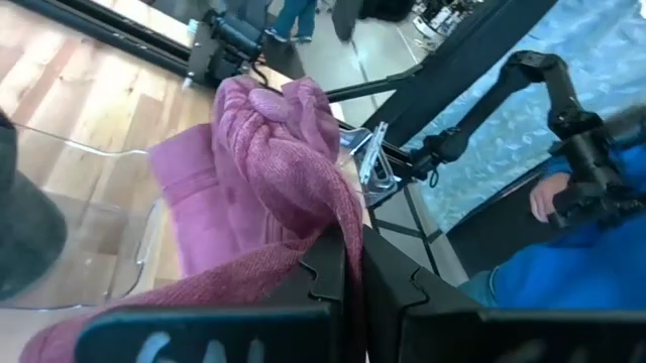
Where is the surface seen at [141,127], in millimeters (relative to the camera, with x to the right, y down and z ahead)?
(-285, -89, 505)

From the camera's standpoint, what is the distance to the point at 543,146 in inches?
85.05

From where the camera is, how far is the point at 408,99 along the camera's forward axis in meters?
0.762

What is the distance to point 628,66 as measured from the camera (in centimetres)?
188.9

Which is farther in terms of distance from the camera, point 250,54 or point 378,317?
point 250,54

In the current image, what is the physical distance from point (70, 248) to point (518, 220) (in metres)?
2.471

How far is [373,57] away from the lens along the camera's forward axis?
3.890 metres

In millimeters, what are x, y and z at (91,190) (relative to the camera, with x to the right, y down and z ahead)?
(-293, 7, 405)

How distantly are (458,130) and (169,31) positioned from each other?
740 mm

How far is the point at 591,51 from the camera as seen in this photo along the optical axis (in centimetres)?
202.5

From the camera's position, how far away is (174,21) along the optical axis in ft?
2.415

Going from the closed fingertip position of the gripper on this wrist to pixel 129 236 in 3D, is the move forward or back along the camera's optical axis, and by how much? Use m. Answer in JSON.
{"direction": "forward", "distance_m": 0.290}

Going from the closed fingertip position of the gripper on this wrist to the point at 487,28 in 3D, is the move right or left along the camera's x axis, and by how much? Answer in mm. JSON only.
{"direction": "right", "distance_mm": 303}

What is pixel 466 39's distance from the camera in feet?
2.108

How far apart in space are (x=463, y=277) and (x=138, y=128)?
254.1cm

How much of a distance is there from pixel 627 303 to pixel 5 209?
87.0 cm

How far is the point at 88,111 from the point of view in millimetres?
467

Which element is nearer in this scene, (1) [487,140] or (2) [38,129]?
(2) [38,129]

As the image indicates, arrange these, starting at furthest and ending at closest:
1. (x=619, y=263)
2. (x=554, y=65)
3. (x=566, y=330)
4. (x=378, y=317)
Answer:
(x=554, y=65) > (x=619, y=263) > (x=378, y=317) > (x=566, y=330)

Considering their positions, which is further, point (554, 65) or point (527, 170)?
point (527, 170)

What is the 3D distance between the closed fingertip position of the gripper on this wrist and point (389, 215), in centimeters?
247.4

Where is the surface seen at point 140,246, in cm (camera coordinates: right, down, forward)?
(-22.8, 7.7, 40.1)

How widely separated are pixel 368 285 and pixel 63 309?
0.376 meters

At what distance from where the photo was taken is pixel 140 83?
558 millimetres

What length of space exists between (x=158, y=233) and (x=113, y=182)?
92 millimetres

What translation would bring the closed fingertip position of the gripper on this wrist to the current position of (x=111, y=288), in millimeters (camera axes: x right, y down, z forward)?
(-245, 96, 246)

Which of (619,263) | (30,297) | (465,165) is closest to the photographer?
(30,297)
